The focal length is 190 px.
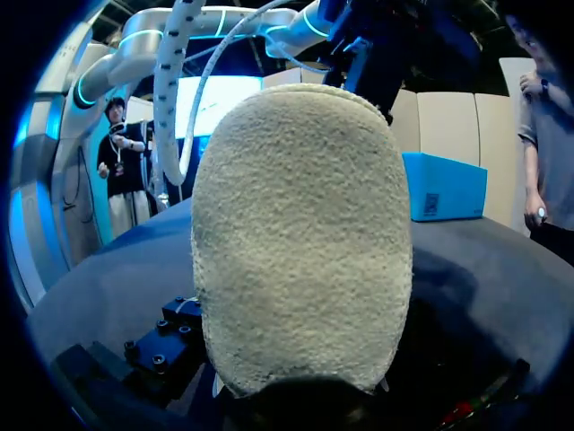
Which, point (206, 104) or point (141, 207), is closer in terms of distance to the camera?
point (141, 207)

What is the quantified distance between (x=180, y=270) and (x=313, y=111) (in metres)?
0.218

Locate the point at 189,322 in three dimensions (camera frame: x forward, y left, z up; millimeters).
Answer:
(67, 50, -47)

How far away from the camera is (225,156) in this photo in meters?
0.051

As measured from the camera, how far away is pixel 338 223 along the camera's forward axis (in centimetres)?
4.7

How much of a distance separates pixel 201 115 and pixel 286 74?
954 millimetres

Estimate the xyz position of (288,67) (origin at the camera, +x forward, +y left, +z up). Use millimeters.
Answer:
(3460, 274, 3706)

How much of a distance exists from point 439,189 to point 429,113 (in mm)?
2182

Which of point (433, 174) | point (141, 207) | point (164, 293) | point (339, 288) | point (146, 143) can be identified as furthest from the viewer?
point (146, 143)

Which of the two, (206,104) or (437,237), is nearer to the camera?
(437,237)

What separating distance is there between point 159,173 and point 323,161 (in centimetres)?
269.5

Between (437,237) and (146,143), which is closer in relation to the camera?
(437,237)

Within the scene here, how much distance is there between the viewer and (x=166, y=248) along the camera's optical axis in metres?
0.239

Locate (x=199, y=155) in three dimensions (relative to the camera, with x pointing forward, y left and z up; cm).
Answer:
(186.1, 114.9, 74.9)

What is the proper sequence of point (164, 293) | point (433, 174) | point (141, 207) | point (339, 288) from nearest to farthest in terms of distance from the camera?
point (339, 288), point (164, 293), point (433, 174), point (141, 207)

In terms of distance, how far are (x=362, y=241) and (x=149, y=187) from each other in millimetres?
2793

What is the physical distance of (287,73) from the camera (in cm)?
150.7

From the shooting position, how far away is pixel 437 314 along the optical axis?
0.113m

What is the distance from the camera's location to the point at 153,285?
151mm

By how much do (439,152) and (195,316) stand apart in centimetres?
242.3

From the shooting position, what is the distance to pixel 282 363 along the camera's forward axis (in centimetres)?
3.9

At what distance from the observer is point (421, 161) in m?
0.301

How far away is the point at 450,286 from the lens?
0.463 ft
